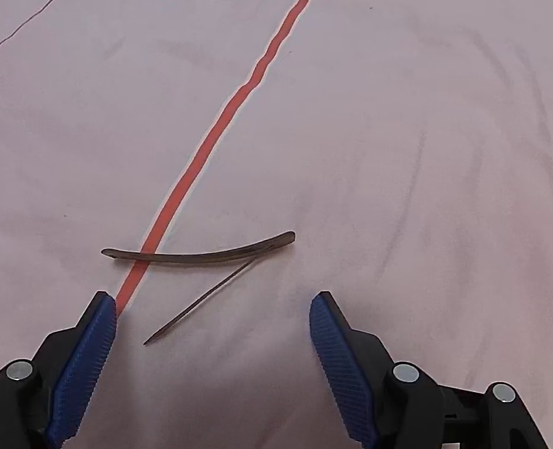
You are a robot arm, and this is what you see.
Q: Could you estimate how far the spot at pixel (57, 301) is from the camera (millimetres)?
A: 122 millimetres
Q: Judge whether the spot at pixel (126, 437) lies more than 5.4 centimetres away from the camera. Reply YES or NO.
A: YES
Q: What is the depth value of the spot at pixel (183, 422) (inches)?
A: 4 inches
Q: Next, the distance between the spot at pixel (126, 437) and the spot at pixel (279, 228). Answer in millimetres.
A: 93 millimetres
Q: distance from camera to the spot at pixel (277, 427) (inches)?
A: 4 inches
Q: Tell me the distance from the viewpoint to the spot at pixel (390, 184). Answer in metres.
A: 0.14 metres
